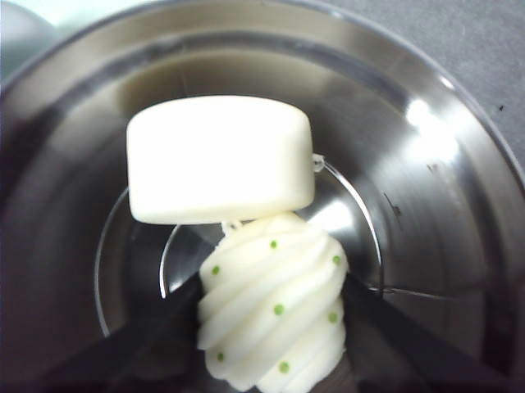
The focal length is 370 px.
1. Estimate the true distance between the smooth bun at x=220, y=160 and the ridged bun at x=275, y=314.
4 centimetres
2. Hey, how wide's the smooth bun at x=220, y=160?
4 centimetres
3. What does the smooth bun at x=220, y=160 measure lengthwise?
5 centimetres
